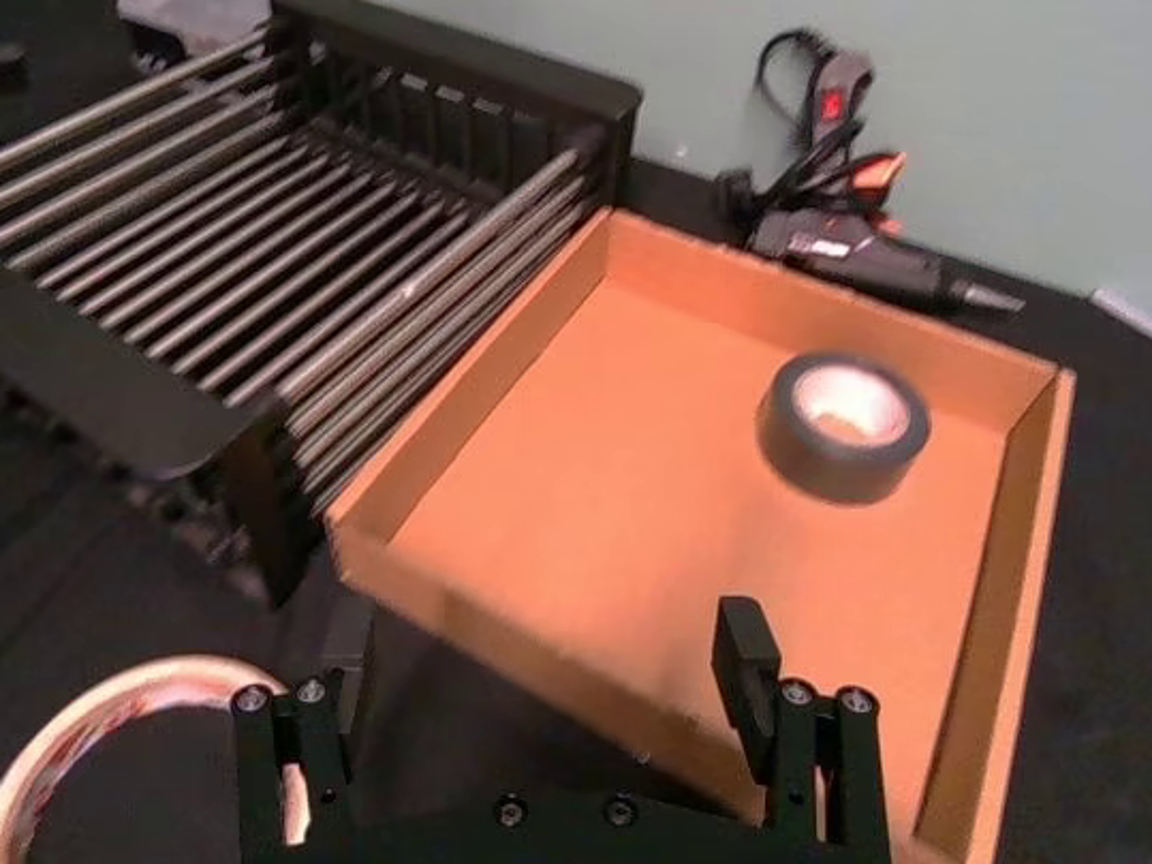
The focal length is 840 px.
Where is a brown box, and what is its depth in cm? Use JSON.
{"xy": [563, 512], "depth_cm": 31.7}
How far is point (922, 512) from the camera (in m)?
0.32
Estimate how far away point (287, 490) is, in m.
0.27
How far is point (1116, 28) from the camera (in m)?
0.34
